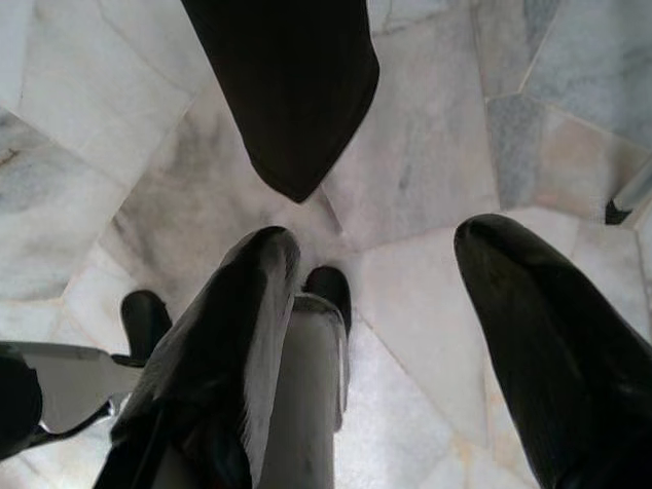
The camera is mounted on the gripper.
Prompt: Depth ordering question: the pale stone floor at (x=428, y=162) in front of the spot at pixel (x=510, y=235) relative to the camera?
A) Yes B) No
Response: B

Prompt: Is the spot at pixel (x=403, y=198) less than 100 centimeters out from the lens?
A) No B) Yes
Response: B

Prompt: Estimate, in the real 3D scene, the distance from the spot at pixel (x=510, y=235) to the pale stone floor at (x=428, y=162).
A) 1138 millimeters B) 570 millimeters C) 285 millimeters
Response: B

